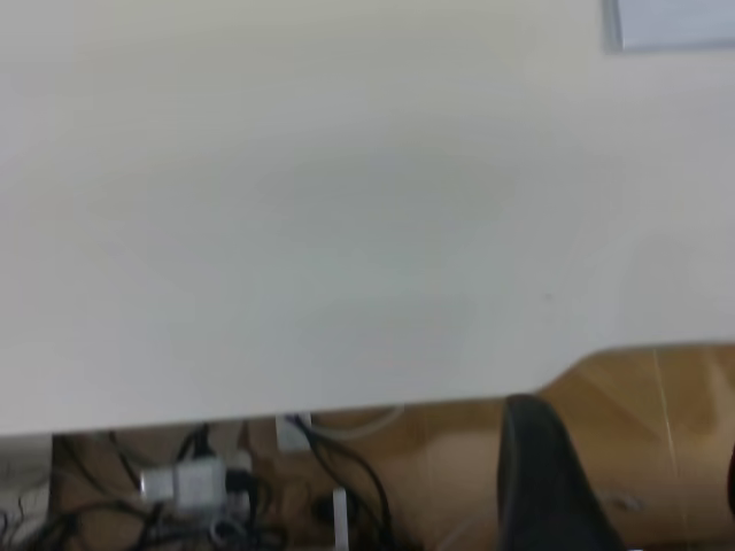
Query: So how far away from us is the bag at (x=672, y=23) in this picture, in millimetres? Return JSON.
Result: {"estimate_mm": 497}
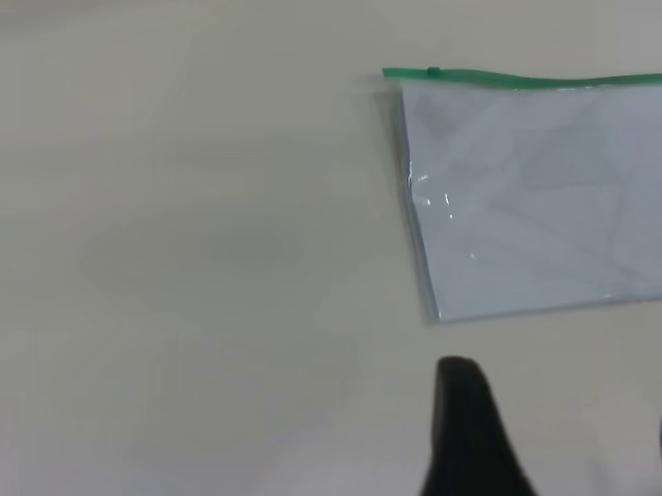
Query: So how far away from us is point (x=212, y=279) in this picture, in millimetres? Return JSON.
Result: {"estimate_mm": 511}
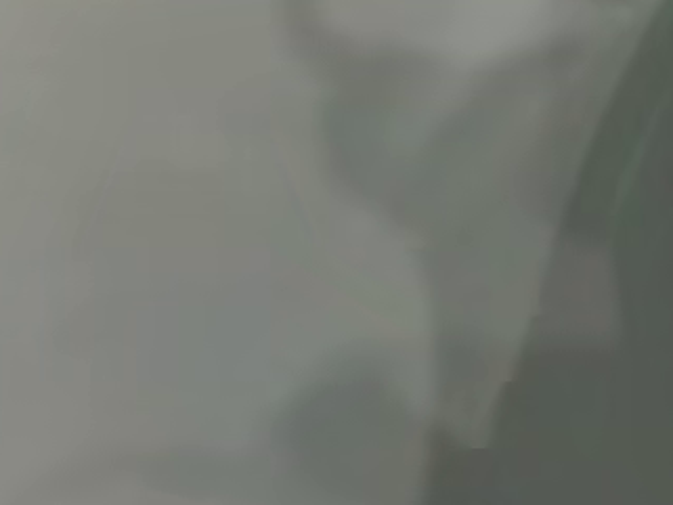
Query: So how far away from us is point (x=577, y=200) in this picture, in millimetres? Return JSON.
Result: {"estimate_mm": 254}
